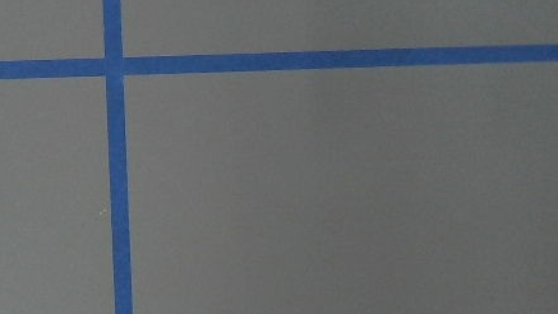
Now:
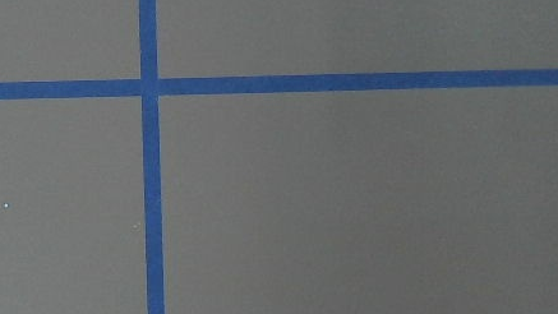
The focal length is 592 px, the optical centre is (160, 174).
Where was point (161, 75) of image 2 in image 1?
[126, 54]
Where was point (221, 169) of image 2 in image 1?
[190, 152]
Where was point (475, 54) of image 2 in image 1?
[454, 30]
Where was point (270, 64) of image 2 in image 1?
[240, 41]
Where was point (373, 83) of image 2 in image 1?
[348, 61]
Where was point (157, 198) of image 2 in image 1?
[123, 183]
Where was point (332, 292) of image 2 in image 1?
[306, 279]
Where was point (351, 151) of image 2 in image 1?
[326, 132]
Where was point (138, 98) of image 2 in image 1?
[102, 79]
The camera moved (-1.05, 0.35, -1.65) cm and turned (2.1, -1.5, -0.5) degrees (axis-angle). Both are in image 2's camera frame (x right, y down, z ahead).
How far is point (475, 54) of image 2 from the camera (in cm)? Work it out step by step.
In image 1: (454, 30)
Lens distortion: small
Without the rotation = (454, 30) rotated by (-2.1, 1.5, 0.5) degrees = (472, 54)
Disparity in x = 472 - 475 = -3 px, too small to triangulate
Estimated depth ≈ 35.5 cm
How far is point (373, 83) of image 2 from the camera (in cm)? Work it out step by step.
In image 1: (348, 61)
Lens distortion: small
Without the rotation = (348, 61) rotated by (-2.1, 1.5, 0.5) degrees = (365, 84)
Disparity in x = 365 - 373 = -8 px, too small to triangulate
Estimated depth ≈ 35.3 cm
